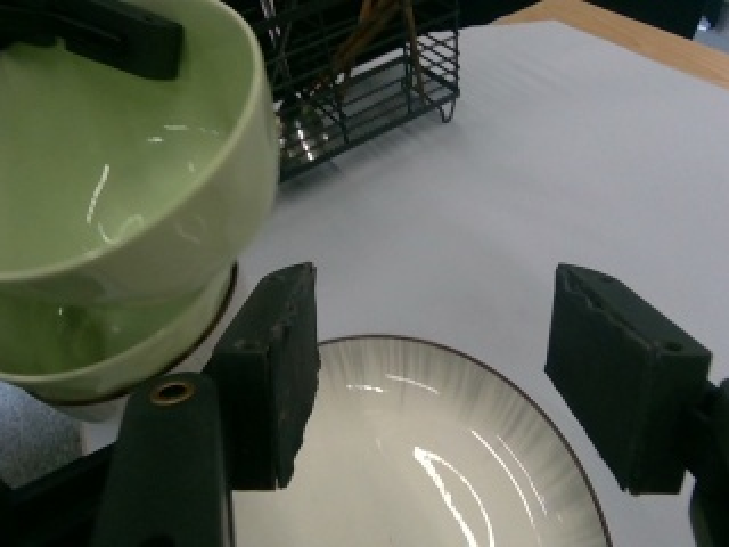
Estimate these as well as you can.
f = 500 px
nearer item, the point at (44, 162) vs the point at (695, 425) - the point at (695, 425)
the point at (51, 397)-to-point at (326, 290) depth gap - 10.1 cm
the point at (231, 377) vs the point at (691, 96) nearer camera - the point at (231, 377)
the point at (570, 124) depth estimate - 37.6 cm
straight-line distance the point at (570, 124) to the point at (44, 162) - 34.4 cm
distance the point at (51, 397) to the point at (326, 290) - 15.2 cm
